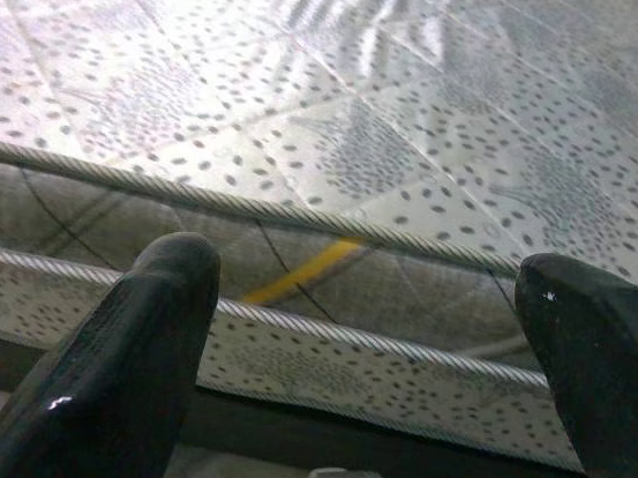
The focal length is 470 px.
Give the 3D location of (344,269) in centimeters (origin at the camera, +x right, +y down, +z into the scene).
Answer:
(1.5, 1.7, 26.6)

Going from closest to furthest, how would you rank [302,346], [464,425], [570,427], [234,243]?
1. [570,427]
2. [234,243]
3. [302,346]
4. [464,425]

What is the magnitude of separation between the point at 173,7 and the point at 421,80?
8.81 inches

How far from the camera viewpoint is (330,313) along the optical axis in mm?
283

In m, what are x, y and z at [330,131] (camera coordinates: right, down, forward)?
(0.008, -0.073, 0.319)

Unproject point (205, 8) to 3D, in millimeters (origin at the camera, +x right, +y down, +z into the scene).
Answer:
(-99, -202, 416)

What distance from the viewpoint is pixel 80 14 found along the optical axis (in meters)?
0.39

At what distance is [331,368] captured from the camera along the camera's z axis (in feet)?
1.08

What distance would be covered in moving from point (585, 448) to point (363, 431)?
1.174 ft

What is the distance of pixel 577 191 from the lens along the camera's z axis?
30.8 centimetres

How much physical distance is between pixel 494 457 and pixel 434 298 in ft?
0.73

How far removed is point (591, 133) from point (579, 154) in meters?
0.04

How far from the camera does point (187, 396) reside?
0.09 meters

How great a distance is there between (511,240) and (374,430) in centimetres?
22.1

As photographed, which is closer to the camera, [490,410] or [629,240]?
[629,240]

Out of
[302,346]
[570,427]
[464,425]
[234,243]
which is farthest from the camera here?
[464,425]

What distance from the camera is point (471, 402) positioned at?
32.9 cm

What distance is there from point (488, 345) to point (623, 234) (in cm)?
11.3

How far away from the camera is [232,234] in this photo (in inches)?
10.61

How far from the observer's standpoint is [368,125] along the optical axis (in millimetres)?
328

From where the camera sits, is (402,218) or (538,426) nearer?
(402,218)

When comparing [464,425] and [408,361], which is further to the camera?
[464,425]

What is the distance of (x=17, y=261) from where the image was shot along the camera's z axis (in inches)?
11.83
